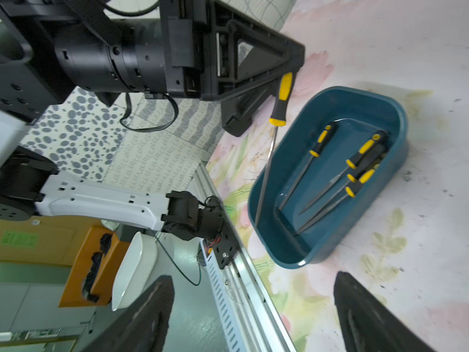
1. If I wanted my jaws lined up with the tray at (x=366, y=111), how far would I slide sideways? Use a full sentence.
The left-right offset of the tray with respect to the end effector is 0.168 metres right.
